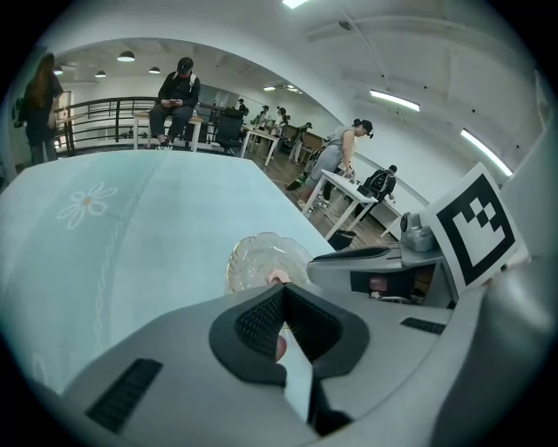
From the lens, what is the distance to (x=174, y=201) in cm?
23.7

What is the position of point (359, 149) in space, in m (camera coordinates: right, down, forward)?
(2.386, -2.171, 3.306)

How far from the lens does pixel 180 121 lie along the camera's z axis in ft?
3.583

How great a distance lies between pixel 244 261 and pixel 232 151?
2.874 meters

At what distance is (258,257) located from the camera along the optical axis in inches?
8.54

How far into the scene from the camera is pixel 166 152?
0.364 metres

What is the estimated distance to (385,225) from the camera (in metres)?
3.144

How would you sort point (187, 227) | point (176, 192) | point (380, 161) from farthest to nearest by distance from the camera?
1. point (380, 161)
2. point (176, 192)
3. point (187, 227)

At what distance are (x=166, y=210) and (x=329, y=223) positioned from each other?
207.6 centimetres

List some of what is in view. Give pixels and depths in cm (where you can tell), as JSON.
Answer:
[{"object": "shrimp", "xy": [278, 278]}, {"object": "plate", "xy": [260, 256], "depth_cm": 22.0}]

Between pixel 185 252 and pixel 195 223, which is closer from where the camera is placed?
pixel 185 252

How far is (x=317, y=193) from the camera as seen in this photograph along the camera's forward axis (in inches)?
60.29

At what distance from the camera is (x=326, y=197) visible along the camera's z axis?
2.625m

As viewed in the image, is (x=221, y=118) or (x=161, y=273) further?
(x=221, y=118)

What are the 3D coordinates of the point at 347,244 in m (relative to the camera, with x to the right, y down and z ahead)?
(0.835, 0.282, 1.515)

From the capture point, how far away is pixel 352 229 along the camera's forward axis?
2230mm

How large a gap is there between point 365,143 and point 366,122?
255.4 centimetres

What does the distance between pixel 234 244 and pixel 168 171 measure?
0.999ft
